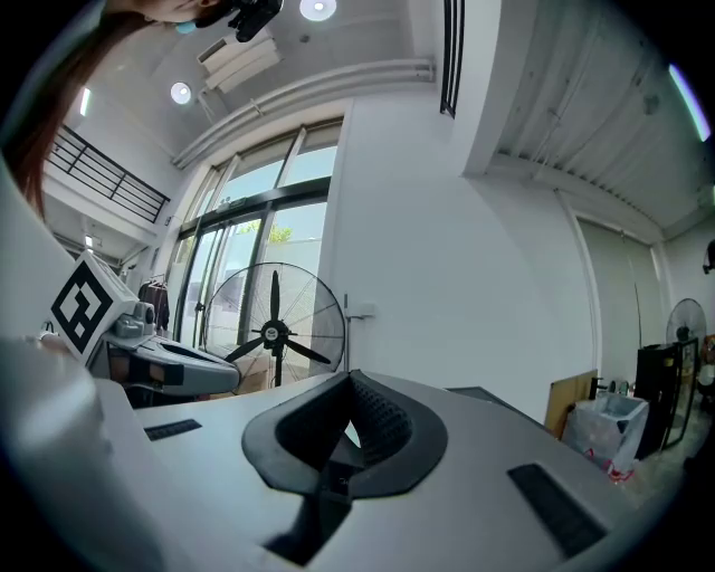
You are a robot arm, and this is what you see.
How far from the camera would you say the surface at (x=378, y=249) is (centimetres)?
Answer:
About 111.7 centimetres from the camera.
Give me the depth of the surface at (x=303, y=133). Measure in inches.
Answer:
It's about 87.5 inches away.
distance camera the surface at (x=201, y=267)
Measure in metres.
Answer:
Approximately 1.921 metres.
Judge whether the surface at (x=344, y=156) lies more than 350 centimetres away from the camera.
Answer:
no
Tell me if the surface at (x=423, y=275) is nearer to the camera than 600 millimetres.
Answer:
no
